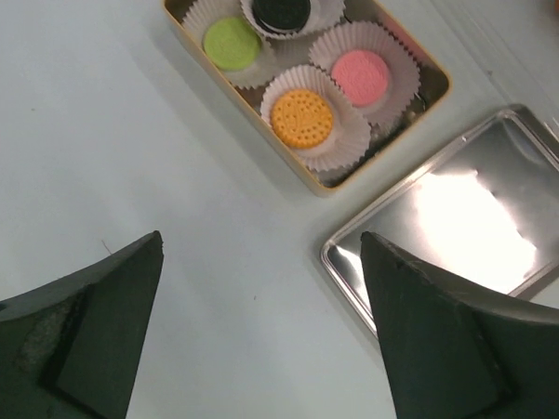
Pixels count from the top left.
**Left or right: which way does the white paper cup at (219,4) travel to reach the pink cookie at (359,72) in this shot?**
right

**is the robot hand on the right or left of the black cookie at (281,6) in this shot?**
left

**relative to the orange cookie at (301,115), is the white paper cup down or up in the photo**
up

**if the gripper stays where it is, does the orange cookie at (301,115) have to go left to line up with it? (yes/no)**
yes

